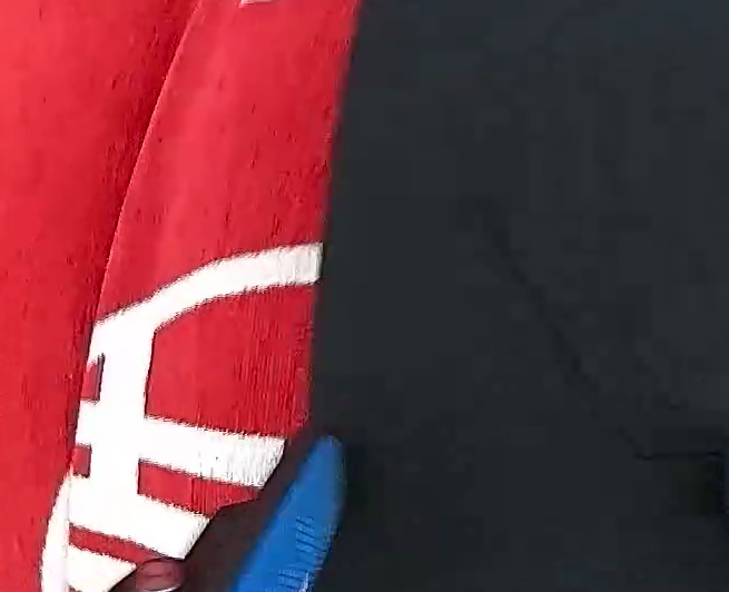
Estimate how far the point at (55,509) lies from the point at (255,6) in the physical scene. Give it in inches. approx 8.4 inches
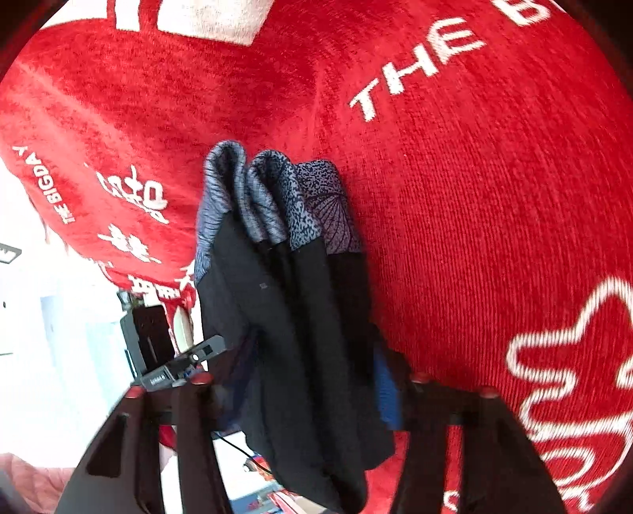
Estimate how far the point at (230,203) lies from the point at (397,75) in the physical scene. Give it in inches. approx 4.3 inches
